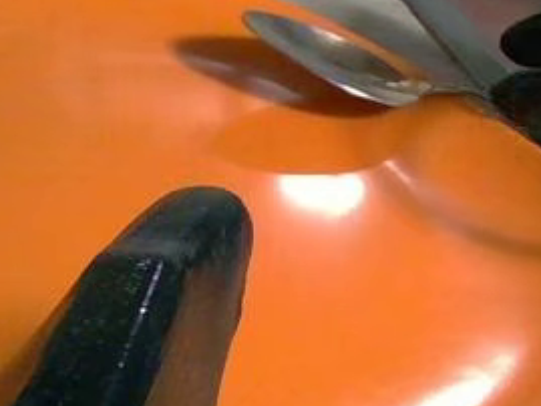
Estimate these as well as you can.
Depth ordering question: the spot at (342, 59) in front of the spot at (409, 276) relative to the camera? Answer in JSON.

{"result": false}

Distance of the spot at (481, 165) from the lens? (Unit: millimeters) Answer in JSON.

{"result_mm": 263}

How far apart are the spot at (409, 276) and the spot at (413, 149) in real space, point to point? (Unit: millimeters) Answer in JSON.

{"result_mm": 59}

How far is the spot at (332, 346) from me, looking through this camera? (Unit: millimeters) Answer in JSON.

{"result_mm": 194}

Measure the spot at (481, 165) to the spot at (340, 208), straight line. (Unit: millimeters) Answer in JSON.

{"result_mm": 58}

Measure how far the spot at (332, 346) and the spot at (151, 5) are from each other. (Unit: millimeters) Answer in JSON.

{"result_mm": 149}

